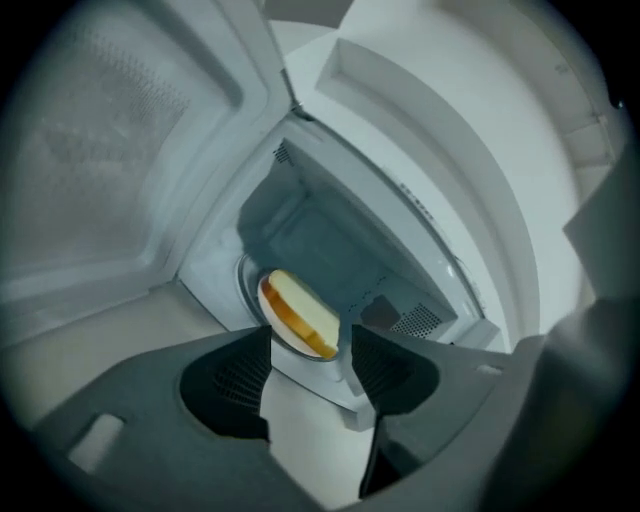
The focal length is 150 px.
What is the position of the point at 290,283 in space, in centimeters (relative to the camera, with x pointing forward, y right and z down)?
(22.4, -4.4, 4.5)

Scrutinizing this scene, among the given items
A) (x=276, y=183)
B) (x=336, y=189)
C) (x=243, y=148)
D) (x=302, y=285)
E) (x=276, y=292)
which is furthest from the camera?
(x=302, y=285)

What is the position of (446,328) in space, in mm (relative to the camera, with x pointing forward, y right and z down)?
(144, 158, 93)

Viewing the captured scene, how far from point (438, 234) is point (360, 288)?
0.290 m

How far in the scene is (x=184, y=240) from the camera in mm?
120

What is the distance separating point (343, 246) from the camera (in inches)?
15.65

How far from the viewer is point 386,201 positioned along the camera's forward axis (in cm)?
12.3

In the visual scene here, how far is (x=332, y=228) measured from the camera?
0.391m

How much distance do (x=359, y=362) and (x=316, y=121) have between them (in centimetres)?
20.3

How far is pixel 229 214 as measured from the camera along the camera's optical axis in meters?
0.148

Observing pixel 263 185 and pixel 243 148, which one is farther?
pixel 263 185

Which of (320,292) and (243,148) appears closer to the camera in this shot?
(243,148)

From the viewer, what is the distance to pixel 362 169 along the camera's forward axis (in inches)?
4.75

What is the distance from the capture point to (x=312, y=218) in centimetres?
38.7

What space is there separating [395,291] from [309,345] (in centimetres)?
21.2

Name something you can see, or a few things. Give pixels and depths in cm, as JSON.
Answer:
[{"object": "open microwave", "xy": [329, 240], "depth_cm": 39.9}]

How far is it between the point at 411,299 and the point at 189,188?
0.323 metres

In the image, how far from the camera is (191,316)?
138 mm
